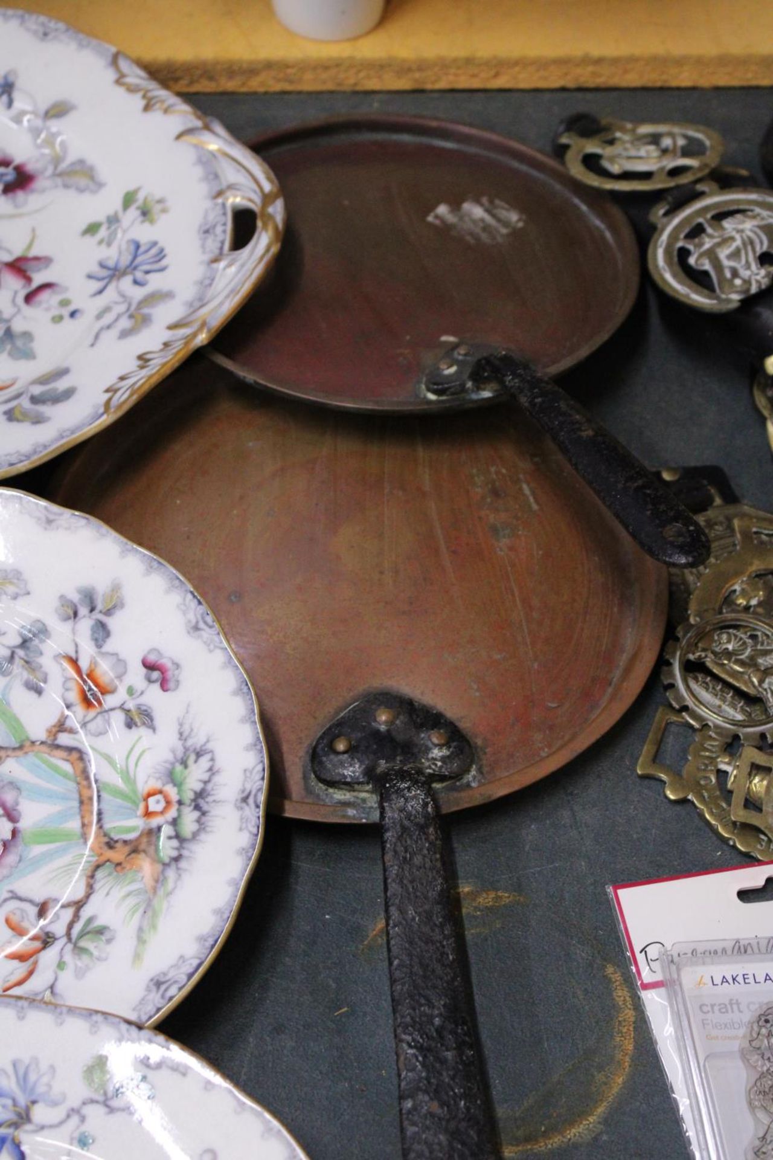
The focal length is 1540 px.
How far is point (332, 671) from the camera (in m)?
0.667
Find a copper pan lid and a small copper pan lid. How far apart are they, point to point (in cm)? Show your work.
Copper pan lid: at (385, 570), depth: about 69.9 cm
Small copper pan lid: at (426, 262), depth: about 79.5 cm
Difference across the image: about 16.1 cm
Depth difference = 79.5 - 69.9 = 9.6 cm
Total distance = sqrt(difference across the image^2 + depth difference^2) = sqrt(16.1^2 + 9.6^2) = 18.7 cm
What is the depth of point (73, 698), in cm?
65.7
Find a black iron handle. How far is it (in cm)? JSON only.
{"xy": [604, 463], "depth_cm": 64.6}
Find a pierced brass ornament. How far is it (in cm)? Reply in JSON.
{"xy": [641, 154], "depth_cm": 83.4}
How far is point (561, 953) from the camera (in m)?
0.626
